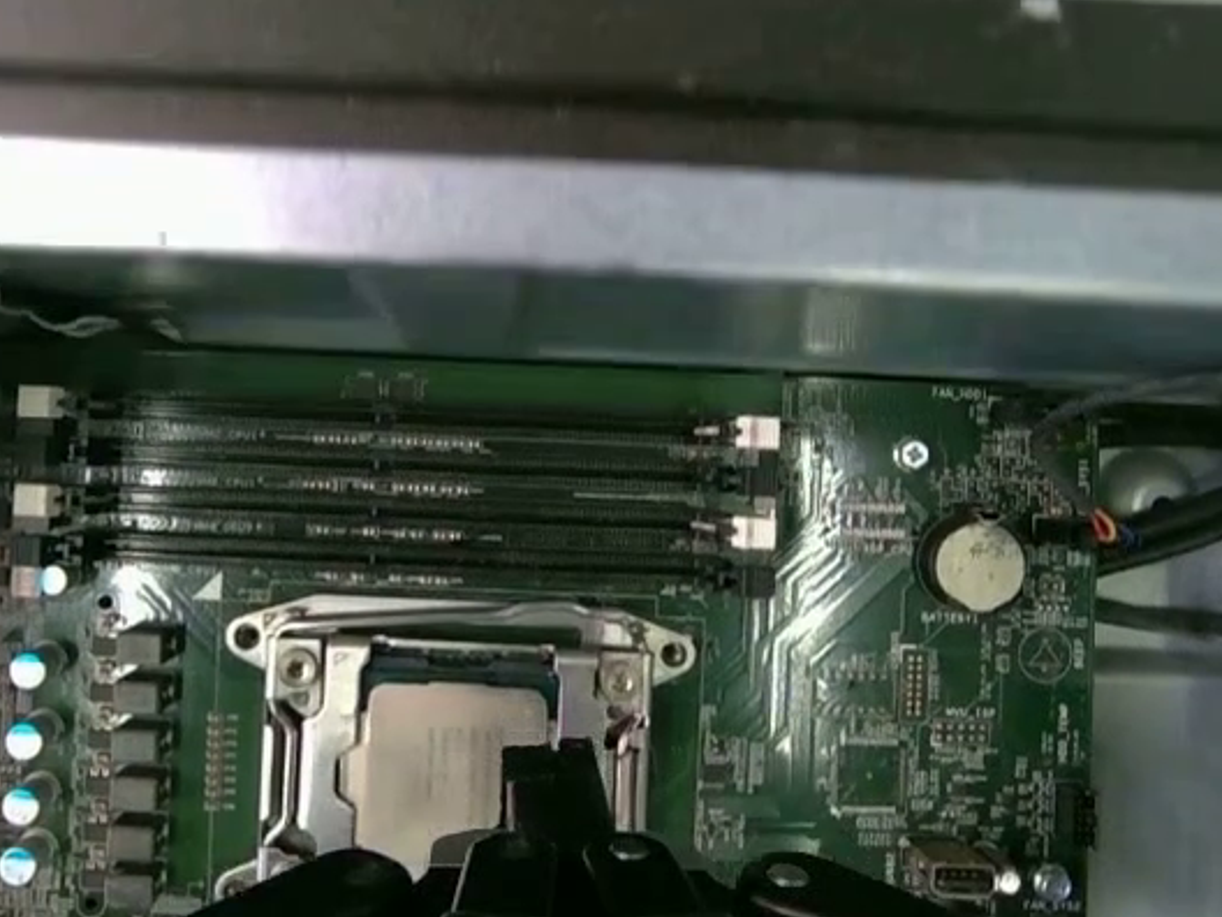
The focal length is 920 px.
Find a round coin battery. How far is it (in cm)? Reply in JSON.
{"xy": [970, 559], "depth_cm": 20.0}
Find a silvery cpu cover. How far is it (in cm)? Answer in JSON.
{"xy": [332, 756], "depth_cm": 19.5}
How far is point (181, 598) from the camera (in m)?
0.202
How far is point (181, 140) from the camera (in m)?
0.055
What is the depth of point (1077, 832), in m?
0.201
